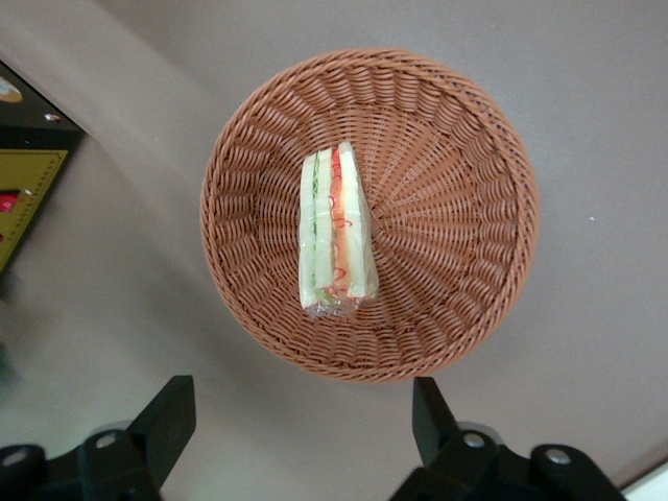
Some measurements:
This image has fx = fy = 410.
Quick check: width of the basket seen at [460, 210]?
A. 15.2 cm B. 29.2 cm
B. 29.2 cm
